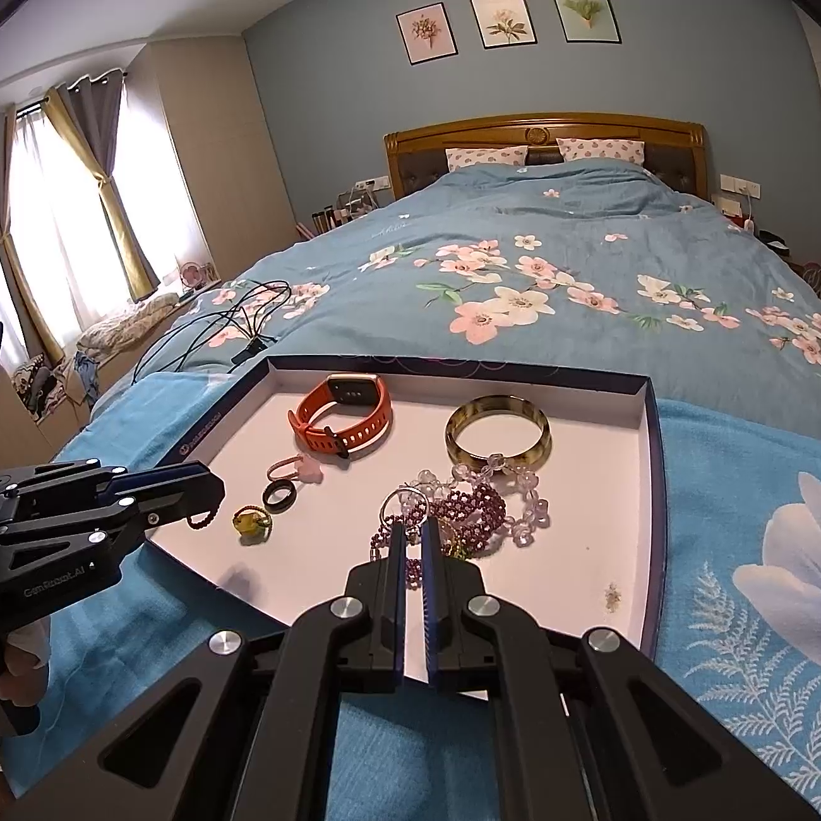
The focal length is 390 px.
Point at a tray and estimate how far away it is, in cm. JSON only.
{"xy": [602, 548], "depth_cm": 15.9}
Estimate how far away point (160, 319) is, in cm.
182.5
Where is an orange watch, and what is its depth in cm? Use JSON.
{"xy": [343, 389], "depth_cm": 27.3}
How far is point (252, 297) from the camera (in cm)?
94.9
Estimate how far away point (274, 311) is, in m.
0.820
